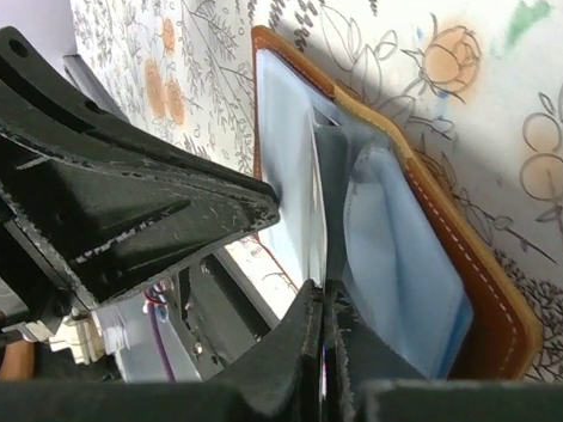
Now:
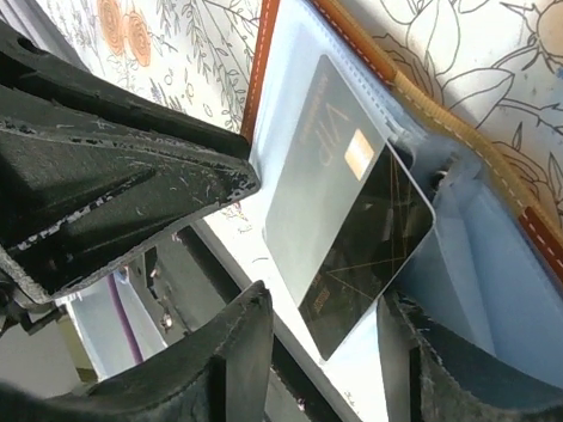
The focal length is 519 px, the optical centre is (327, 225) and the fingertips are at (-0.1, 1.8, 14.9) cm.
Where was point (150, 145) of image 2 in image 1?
[185, 179]
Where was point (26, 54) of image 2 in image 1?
[91, 114]
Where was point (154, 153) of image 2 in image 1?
[189, 186]
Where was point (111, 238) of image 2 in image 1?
[153, 258]
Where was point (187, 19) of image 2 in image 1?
[209, 83]
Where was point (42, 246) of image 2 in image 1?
[96, 262]
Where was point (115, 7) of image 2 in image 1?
[158, 79]
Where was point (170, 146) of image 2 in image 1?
[202, 181]
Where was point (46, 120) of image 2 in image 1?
[103, 157]
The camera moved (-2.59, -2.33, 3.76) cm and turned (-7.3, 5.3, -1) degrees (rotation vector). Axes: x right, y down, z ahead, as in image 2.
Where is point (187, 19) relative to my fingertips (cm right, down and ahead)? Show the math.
Match in image 1: (209, 83)
Lens distortion: small
Corrected for the turn = (209, 83) rotated by (7.3, -5.3, 1) degrees = (154, 1)
Disparity in x = 154 - 187 = -33 px
Pixels from centre = 154 - 327 = -173 px
Depth = (focal length * move right - pixels from centre * move ahead) / disparity = (519 * (-2.59) - (-173) * 3.76) / (-33) = (-1344.21 - (-650.48)) / (-33) = -693.73 / (-33) = 21.0 cm
Right of the camera = (x - centre x) * depth / focal length = (187 - 327) * 21.0 / 519 = -5.7 cm
Down from the camera = (y - centre y) * depth / focal length = (19 - 225) * 21.0 / 519 = -8.3 cm
Offset = (right, down, depth) - fingertips = (-5.7, -8.3, 21.0) - (-0.1, 1.8, 14.9) = (-5.6, -10.1, 6.1) cm
Would the fingertips close on that exact spot? no
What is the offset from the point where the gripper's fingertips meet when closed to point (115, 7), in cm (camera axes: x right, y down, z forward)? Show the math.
Match in image 1: (158, 79)
Lens distortion: small
Corrected for the turn = (158, 79) rotated by (7.3, -5.3, 1) degrees = (97, -6)
Disparity in x = 97 - 115 = -18 px
Pixels from centre = 97 - 327 = -230 px
Depth = (focal length * move right - pixels from centre * move ahead) / disparity = (519 * (-2.59) - (-230) * 3.76) / (-18) = (-1344.21 - (-864.8)) / (-18) = -479.41 / (-18) = 26.6 cm
Right of the camera ~ -11.0 cm
Down from the camera ~ -11.3 cm
Offset = (right, down, depth) - fingertips = (-11.0, -11.3, 26.6) - (-0.1, 1.8, 14.9) = (-10.9, -13.1, 11.7) cm
Would the fingertips close on that exact spot? no
